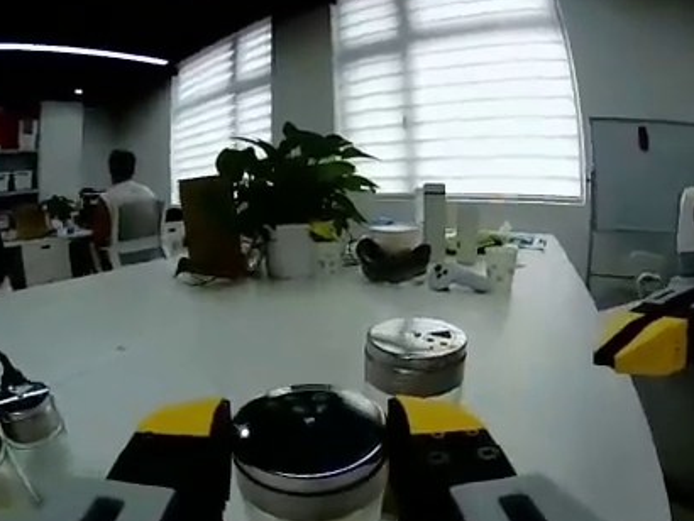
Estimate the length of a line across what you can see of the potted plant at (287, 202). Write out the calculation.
Real size ~ 29.5 cm
Edge pixels: (239, 221), (359, 174)
Size in the image = sqrt((359 - 239)**2 + (221 - 174)**2) = 129 px
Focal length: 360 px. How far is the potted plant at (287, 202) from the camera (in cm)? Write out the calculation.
Distance = focal length * real size / size in the image = 360 * 29.5 / 129 = 82.3 cm
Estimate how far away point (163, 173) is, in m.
4.08
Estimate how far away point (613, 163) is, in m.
1.28
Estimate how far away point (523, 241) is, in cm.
124.1
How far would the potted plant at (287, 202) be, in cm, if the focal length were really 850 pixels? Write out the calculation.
Distance = focal length * real size / size in the image = 850 * 29.5 / 129 = 194.4 cm
